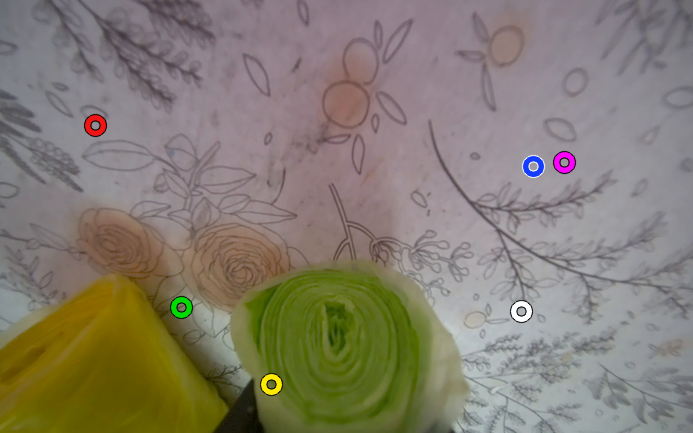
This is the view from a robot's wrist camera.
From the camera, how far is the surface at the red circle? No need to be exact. 67 millimetres
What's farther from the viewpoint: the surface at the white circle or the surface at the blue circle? the surface at the white circle
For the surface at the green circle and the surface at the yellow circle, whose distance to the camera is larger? the surface at the green circle
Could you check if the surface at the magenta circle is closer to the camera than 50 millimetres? no
